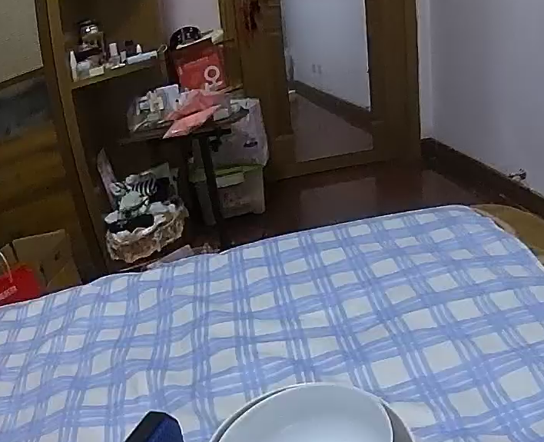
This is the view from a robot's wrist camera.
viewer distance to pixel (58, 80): 138.2 cm.
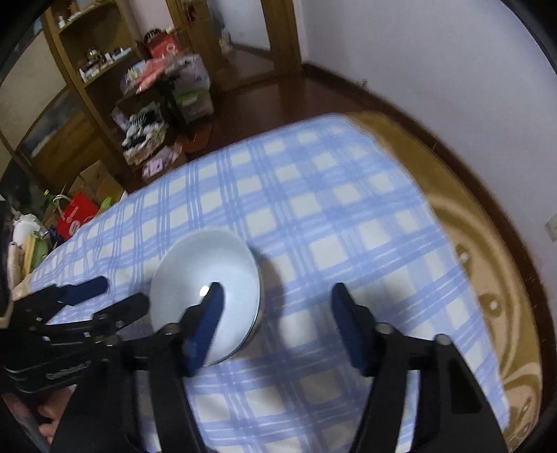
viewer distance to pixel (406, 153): 27.2 cm.
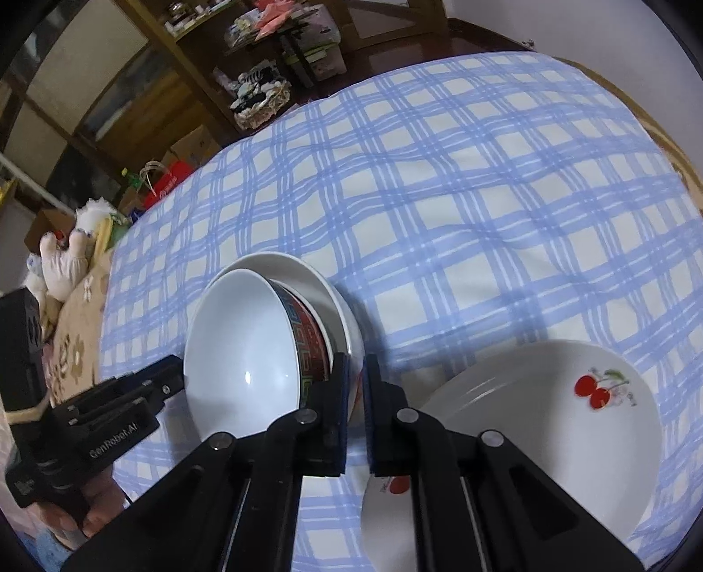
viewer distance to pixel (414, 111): 24.7 cm.
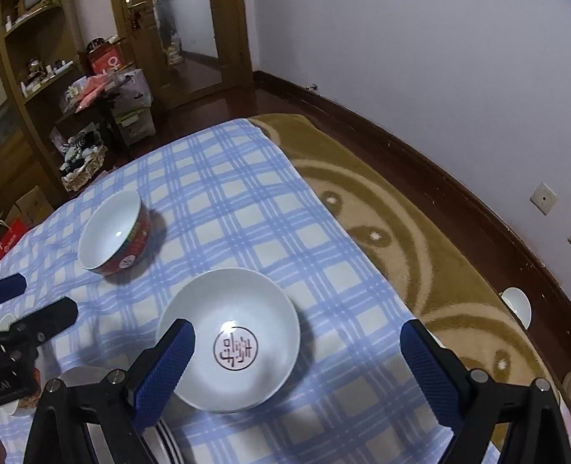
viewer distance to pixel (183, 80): 163.1 cm.
